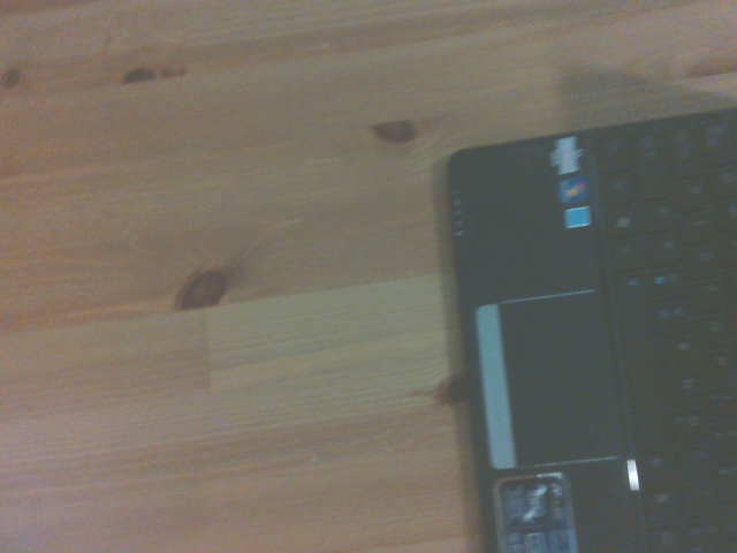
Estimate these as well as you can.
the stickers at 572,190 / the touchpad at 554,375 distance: 9.9 centimeters
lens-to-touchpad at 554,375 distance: 36.1 centimeters
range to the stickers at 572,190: 37.6 centimeters
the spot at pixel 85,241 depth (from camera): 40.6 centimeters
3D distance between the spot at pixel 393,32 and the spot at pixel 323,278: 15.6 centimeters
